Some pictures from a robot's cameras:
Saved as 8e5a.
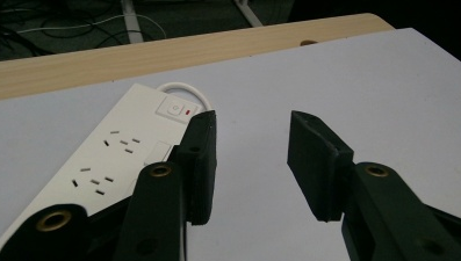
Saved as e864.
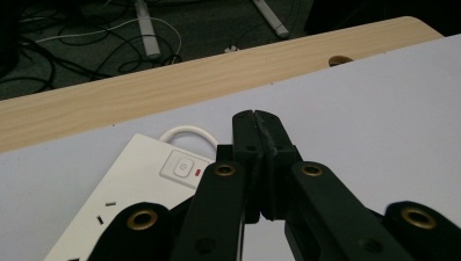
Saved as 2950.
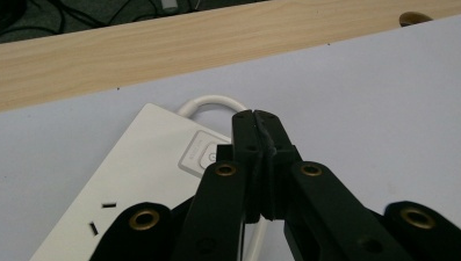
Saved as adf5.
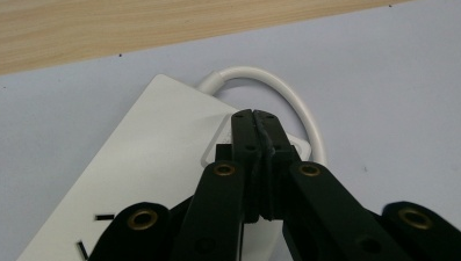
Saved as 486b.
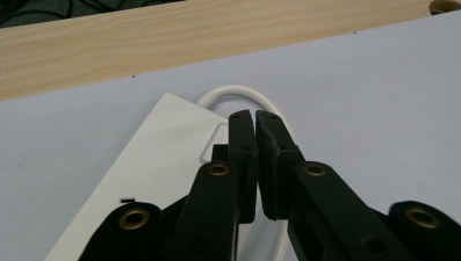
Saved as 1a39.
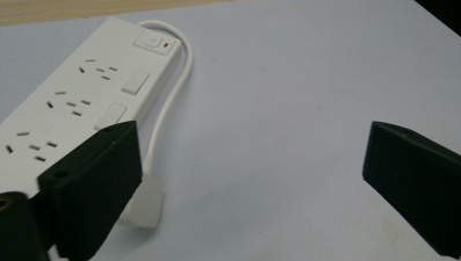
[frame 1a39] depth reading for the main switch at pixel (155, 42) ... 26.7 centimetres.
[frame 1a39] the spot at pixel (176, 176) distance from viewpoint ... 22.2 centimetres.
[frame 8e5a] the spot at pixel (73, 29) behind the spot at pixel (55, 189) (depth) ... 126.3 centimetres.
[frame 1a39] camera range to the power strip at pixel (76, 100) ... 21.8 centimetres.
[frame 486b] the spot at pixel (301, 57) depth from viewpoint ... 21.5 centimetres.
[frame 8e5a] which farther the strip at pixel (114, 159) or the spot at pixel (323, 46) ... The spot at pixel (323, 46).
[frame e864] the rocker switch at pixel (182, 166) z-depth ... 22.7 centimetres.
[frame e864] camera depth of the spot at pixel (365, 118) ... 30.5 centimetres.
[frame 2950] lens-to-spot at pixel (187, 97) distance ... 21.0 centimetres.
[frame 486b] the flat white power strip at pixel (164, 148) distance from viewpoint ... 15.1 centimetres.
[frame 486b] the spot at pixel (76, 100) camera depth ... 18.9 centimetres.
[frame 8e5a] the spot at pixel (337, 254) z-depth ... 22.8 centimetres.
